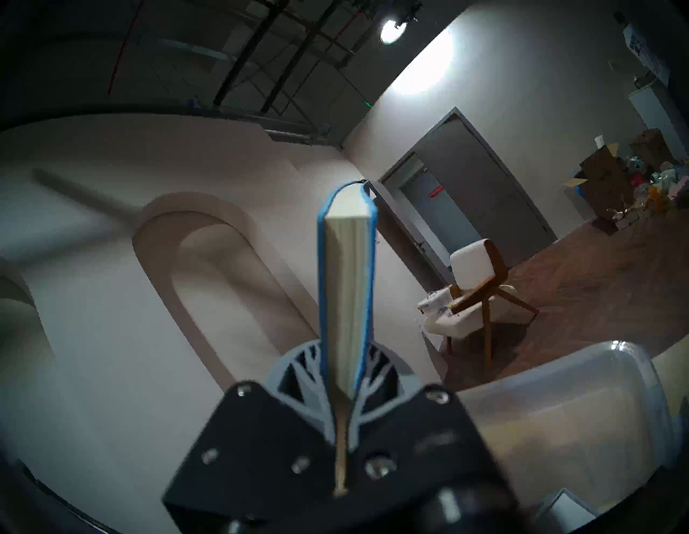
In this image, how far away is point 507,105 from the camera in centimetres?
272.7

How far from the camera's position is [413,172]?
4976 mm

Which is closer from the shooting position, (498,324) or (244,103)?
(498,324)

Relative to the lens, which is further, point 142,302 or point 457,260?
point 457,260

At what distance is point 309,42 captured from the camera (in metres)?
2.767

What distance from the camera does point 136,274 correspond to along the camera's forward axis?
1098 millimetres

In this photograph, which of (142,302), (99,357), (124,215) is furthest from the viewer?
(124,215)

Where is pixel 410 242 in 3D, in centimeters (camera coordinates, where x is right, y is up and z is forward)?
(102.4, 33.7, 382.6)

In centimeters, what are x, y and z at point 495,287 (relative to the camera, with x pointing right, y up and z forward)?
(125.1, -17.1, 202.6)

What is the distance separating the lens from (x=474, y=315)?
2030 mm

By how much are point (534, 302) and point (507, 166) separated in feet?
5.780

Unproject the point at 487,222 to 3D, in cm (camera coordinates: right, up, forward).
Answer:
(188.8, 55.5, 323.4)

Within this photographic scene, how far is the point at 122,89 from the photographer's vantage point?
211.8 centimetres

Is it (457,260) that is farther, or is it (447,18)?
(447,18)

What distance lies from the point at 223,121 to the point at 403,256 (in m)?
2.605

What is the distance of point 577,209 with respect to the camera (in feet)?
8.844

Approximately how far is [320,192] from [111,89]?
8.148 feet

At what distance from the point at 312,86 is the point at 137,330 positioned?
5.007m

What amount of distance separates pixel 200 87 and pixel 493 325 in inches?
168.18

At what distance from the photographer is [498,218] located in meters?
3.152

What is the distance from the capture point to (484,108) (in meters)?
2.868

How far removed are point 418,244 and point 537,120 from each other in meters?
2.060

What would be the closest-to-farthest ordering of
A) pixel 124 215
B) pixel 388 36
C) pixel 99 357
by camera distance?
pixel 99 357 → pixel 124 215 → pixel 388 36
